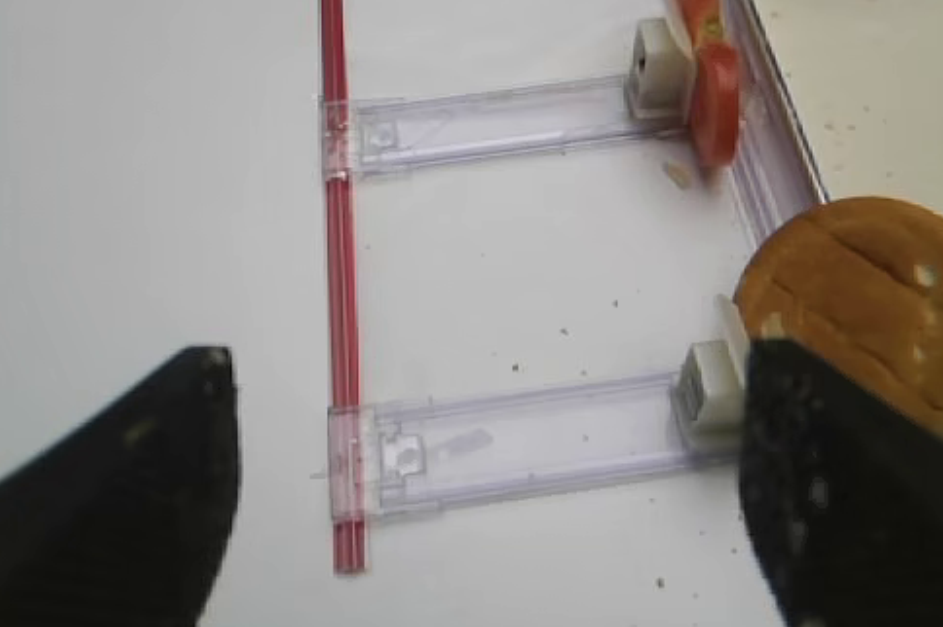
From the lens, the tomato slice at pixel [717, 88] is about 14 in away.
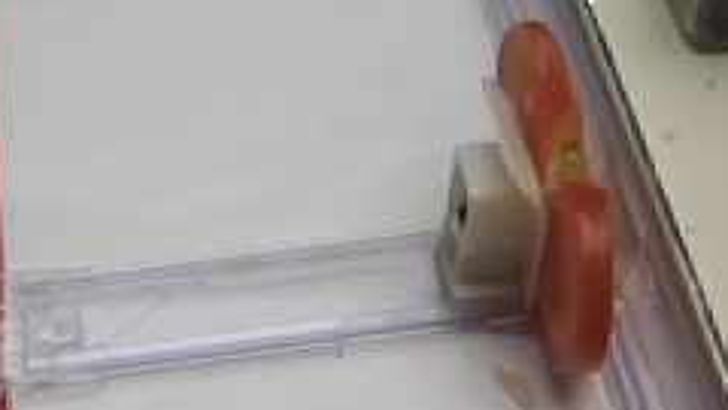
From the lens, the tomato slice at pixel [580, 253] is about 14 in away.
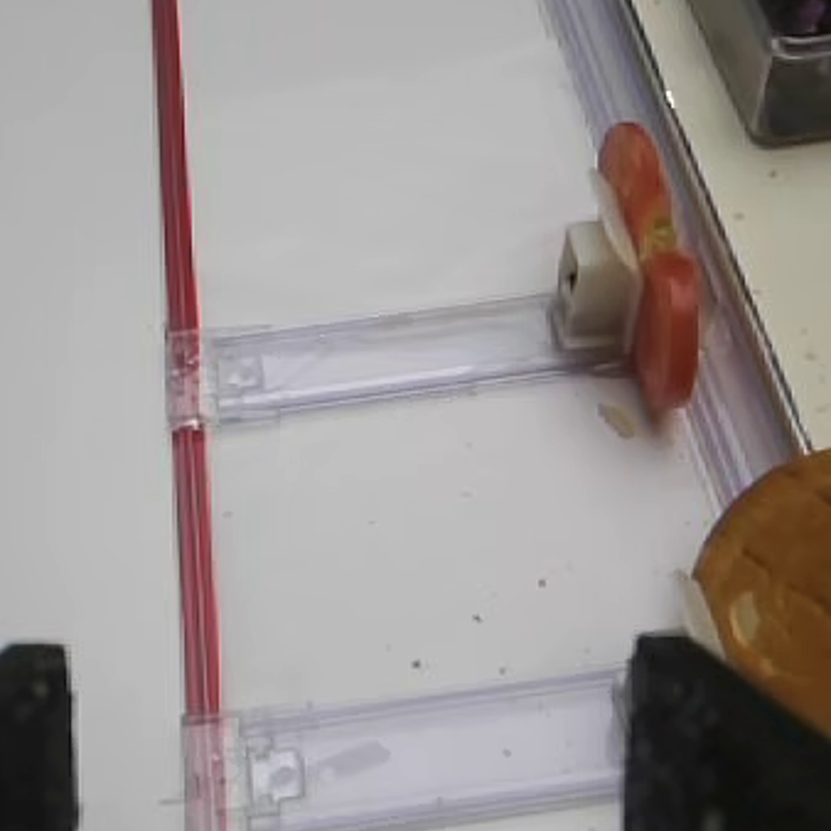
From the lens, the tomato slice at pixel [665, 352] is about 14 in away.
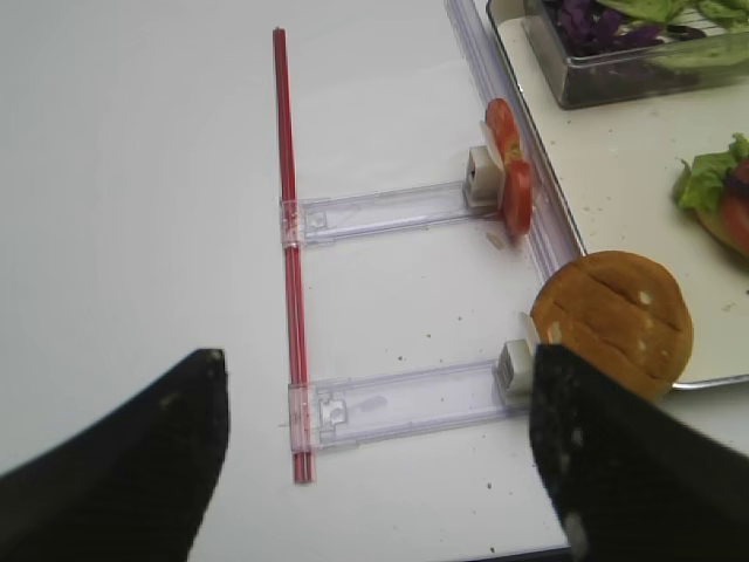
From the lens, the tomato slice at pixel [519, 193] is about 14 in away.
